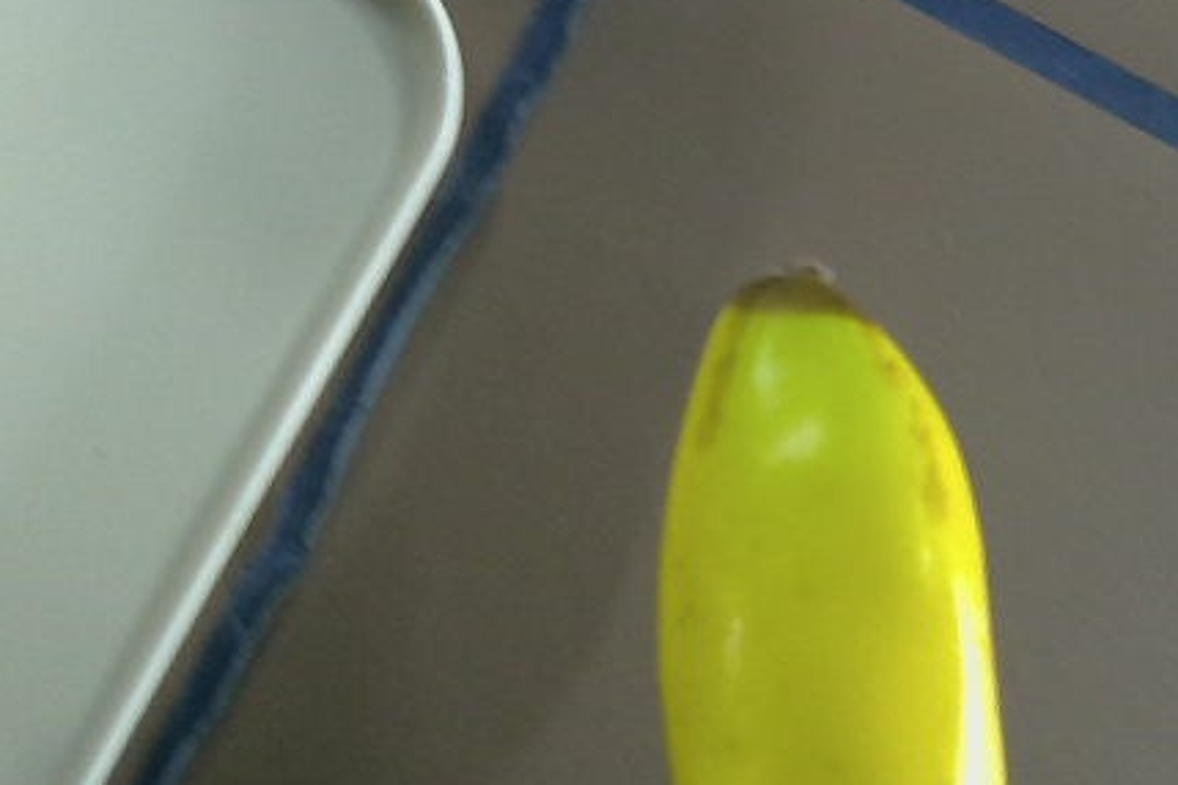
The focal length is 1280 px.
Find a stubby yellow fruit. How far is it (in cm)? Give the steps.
Position in the image: (827, 651)
Opposite edges: (661, 622), (983, 591)
Apparent size = √((983 - 661)² + (622 - 591)²) = 323 px
Actual size ≈ 3.4 cm
Distance from the camera = focal length · actual size / apparent size = 1280 · 3.4 / 323 = 13.5 cm
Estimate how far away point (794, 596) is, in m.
0.125
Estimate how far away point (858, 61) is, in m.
0.271
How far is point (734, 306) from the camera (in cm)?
14.6
